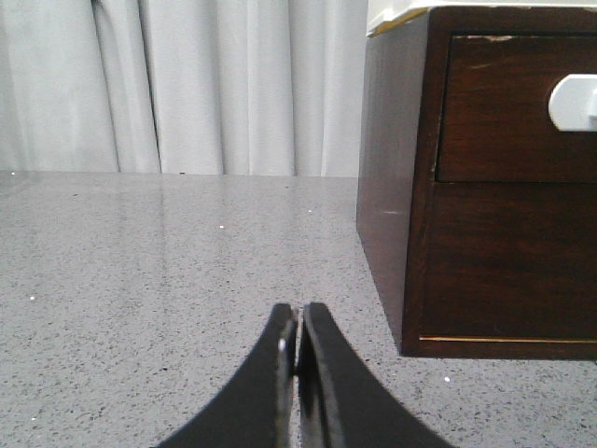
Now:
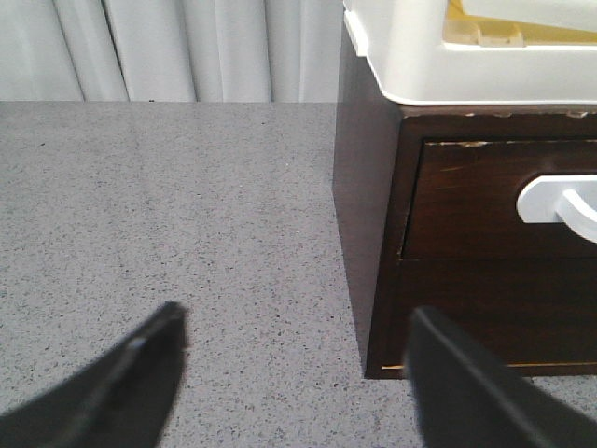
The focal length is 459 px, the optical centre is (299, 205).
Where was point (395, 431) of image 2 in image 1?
[440, 399]
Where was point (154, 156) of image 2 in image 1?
[180, 204]
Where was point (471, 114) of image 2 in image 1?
[494, 6]
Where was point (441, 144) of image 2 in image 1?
[468, 37]
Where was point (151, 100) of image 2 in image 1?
[182, 172]
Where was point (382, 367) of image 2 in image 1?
[420, 337]
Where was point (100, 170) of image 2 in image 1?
[127, 210]
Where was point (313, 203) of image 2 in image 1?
[337, 235]
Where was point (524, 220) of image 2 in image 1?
[559, 128]
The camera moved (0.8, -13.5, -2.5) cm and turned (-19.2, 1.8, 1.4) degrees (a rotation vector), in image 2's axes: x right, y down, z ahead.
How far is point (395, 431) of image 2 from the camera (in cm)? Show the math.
In image 1: (440, 399)
Lens distortion: small
With the camera's turn undone = (440, 399) rotated by (19.2, -1.8, -1.4) degrees = (417, 231)
Disparity in y = 231 - 431 = -200 px
Pixels from centre = 231 - 205 = 26 px
Depth = (focal length × move down - pixels from centre × move ahead) / disparity = (459 × (-13.5) - 26 × (-2.5)) / (-200) = (-6196.5 - (-65)) / (-200) = -6131.5 / (-200) = 30.7 cm
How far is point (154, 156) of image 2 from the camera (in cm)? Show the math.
In image 1: (180, 204)
Lens distortion: small
With the camera's turn undone = (180, 204) rotated by (19.2, -1.8, -1.4) degrees = (155, 47)
Disparity in y = 47 - 156 = -109 px
Pixels from centre = 47 - 205 = -158 px
Depth = (focal length × move down - pixels from centre × move ahead) / disparity = (459 × (-13.5) - (-158) × (-2.5)) / (-109) = (-6196.5 - 395) / (-109) = -6591.5 / (-109) = 60.5 cm
